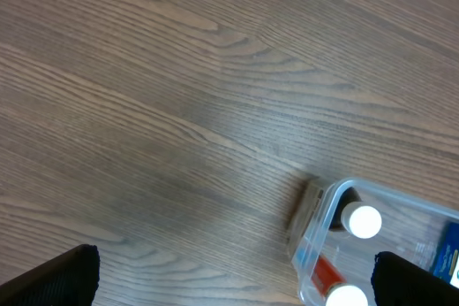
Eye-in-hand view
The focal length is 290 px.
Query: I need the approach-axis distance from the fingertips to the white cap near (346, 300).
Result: 8.6 cm
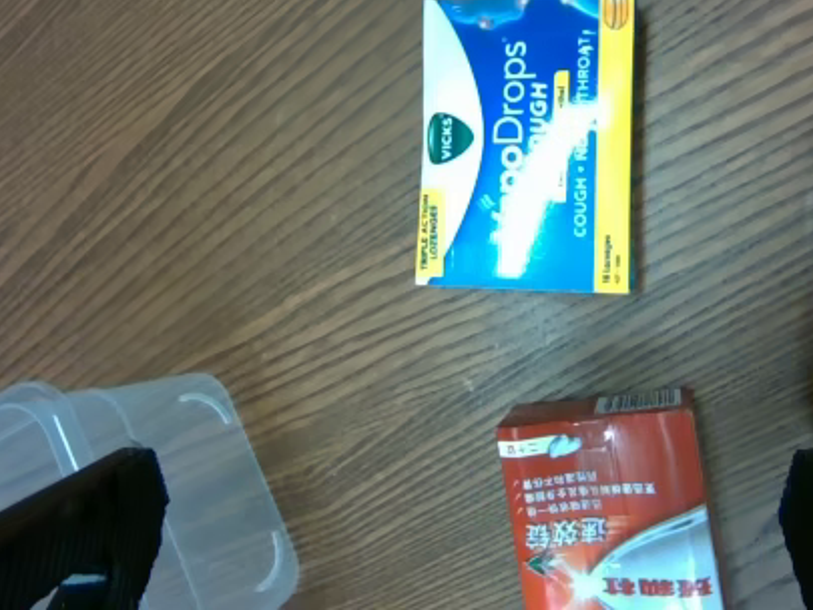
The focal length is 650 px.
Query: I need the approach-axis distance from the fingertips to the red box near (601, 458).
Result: 10.4 cm
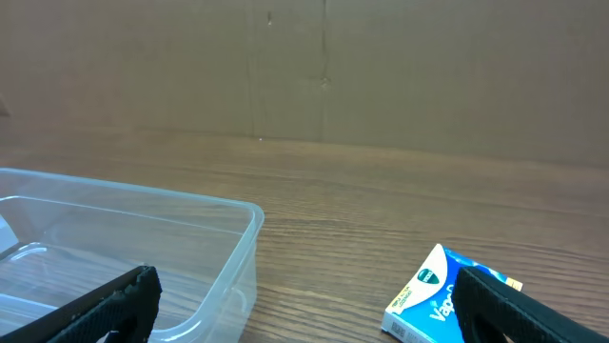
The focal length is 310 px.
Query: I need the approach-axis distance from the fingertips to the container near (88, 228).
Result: 21.6 cm
